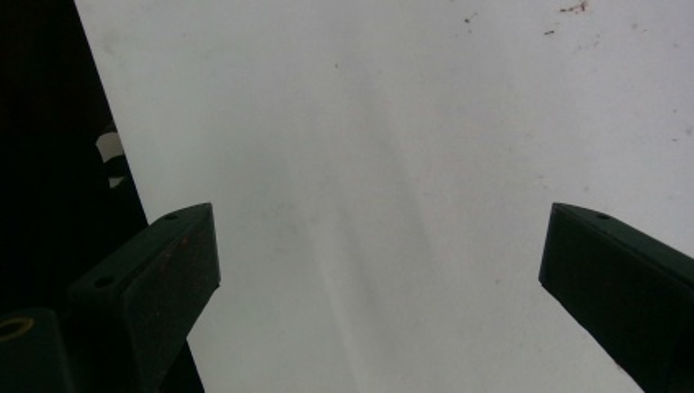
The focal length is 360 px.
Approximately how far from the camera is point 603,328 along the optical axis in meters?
0.077

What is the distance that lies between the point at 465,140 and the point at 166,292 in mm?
154

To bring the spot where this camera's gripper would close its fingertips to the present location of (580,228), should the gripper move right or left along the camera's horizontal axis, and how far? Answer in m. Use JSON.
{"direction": "right", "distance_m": 0.046}

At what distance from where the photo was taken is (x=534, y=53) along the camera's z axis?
0.178 m

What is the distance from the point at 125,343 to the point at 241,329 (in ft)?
0.451

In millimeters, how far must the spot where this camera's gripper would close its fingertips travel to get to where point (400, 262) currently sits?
80

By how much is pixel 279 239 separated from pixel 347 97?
8.1 centimetres

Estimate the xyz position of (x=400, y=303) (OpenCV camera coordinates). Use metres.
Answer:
(0.028, 0.056, 0.186)

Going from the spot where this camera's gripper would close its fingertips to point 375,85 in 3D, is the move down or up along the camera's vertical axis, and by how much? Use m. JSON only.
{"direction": "up", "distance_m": 0.062}

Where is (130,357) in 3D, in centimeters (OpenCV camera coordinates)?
(-3.8, 2.8, 6.1)

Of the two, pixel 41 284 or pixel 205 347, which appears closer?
pixel 205 347

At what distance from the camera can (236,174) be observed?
18.4cm

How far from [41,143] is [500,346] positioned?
0.374 meters

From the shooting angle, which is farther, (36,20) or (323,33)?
(36,20)

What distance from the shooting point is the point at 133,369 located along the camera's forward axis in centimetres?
6.2

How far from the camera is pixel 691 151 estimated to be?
7.07 inches

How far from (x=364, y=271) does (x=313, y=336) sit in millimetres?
44

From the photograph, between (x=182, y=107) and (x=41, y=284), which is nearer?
(x=182, y=107)

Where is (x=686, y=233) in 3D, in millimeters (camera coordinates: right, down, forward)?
(175, 19, 182)

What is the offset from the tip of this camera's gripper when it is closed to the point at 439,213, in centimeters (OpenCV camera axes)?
(3.9, 0.2, 7.1)

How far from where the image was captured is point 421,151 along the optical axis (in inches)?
7.15

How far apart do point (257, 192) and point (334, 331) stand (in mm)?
84

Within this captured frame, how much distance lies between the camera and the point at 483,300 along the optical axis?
18.6 cm

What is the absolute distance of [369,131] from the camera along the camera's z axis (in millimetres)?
181

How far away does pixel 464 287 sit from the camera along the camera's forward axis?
185 mm
